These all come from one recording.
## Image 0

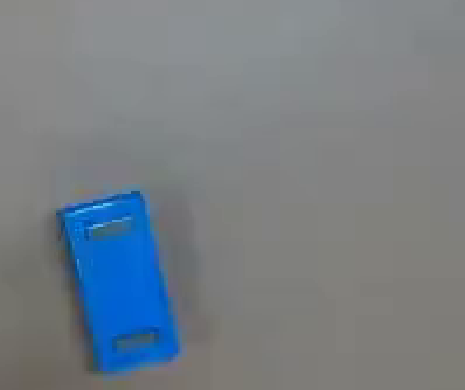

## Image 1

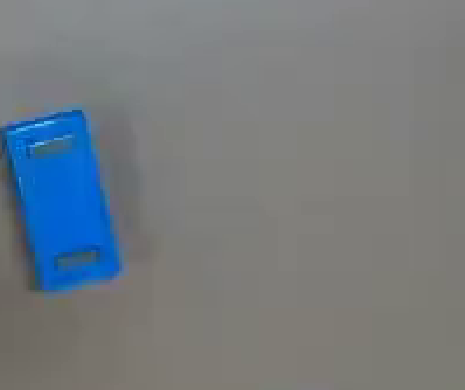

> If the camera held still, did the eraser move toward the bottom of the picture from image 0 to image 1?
no
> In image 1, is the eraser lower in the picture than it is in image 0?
no
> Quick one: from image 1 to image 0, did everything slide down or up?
down
